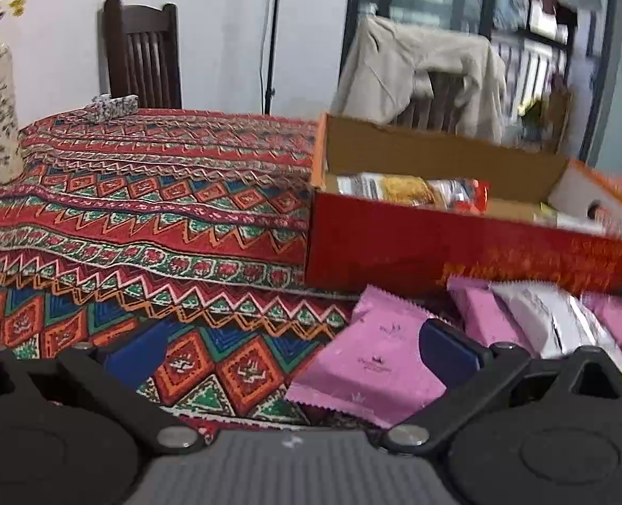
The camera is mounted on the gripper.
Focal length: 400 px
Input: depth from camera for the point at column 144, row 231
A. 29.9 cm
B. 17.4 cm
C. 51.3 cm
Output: A
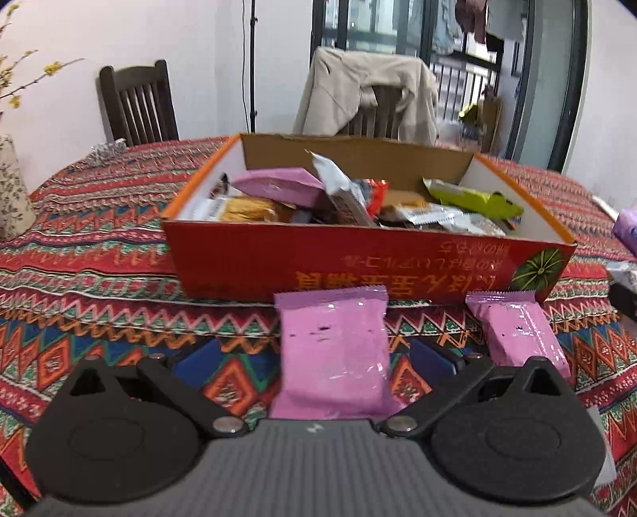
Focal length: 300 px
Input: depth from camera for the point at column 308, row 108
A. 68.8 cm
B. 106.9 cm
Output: B
